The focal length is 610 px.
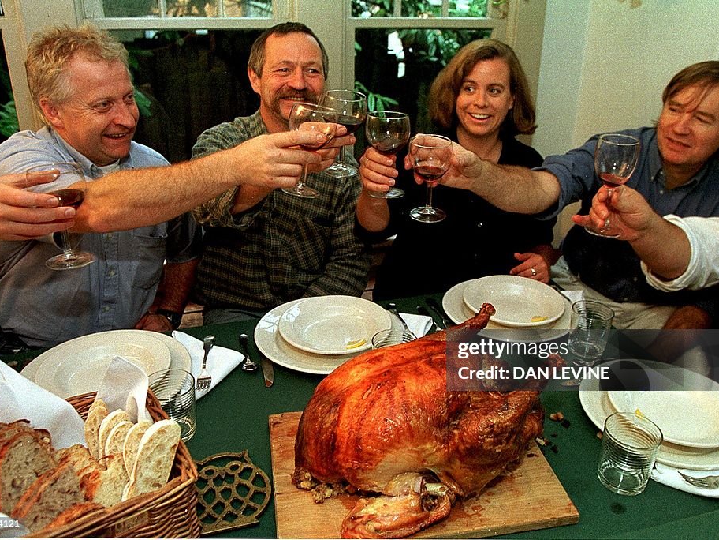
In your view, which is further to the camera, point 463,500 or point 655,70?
point 655,70

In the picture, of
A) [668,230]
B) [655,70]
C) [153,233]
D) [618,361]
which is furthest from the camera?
[655,70]

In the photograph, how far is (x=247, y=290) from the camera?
228cm

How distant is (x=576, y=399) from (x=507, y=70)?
1477mm

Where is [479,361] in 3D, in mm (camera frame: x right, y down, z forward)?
(220, 168, 1109)

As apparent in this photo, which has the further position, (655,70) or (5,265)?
(655,70)

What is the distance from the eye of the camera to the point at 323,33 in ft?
9.33

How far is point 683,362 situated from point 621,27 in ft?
5.92

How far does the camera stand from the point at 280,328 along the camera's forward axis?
5.01ft

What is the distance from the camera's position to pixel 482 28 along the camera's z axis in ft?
10.2

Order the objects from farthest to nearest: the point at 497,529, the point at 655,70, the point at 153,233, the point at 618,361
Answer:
the point at 655,70 > the point at 153,233 > the point at 618,361 > the point at 497,529

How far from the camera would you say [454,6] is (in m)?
3.07

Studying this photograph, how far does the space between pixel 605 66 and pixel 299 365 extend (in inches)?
96.7

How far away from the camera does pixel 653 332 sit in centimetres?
212

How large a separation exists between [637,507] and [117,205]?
59.1 inches

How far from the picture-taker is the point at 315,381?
4.67ft

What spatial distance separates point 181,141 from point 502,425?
8.17 feet

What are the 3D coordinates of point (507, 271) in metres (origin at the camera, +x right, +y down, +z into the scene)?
(0.58, 0.01, 2.36)

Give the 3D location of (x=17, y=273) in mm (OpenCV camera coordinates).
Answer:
(-1070, 11, 1917)

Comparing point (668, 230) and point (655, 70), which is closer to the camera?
point (668, 230)

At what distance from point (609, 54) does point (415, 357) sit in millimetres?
2520

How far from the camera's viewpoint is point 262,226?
225 cm

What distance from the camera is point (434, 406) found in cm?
105
